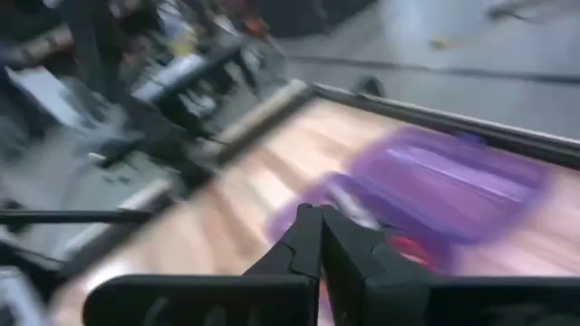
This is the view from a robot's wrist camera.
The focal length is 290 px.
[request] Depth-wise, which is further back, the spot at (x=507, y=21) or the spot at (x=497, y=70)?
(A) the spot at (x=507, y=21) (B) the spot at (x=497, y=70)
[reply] A
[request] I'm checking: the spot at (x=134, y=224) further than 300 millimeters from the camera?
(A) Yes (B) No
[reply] A
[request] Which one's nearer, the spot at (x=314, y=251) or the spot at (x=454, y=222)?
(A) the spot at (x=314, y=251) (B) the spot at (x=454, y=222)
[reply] A
